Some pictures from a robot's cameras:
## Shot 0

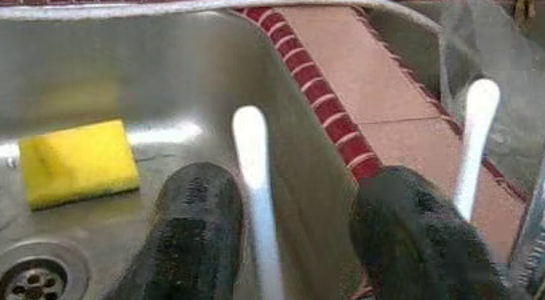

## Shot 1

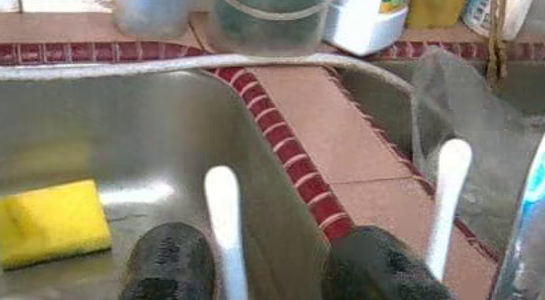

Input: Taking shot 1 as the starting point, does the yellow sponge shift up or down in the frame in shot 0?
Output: up
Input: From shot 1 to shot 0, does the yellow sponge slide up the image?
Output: yes
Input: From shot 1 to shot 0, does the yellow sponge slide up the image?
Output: yes
